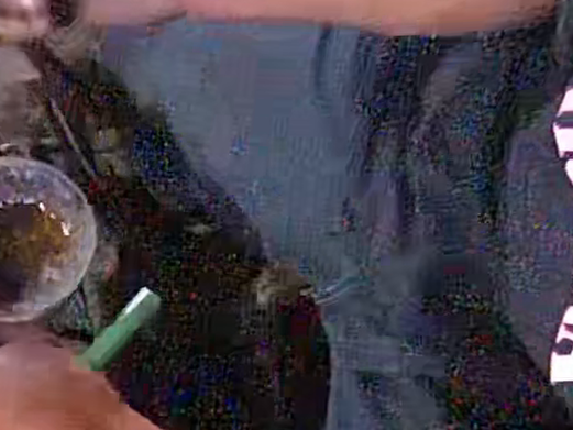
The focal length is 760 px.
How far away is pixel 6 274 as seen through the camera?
507 mm

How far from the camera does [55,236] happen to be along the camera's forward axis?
0.539 metres

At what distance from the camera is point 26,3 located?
333 millimetres

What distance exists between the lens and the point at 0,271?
1.661 ft

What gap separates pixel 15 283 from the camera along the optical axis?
19.94 inches

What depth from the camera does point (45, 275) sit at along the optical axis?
1.710 ft

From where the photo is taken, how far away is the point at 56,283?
52.1 cm
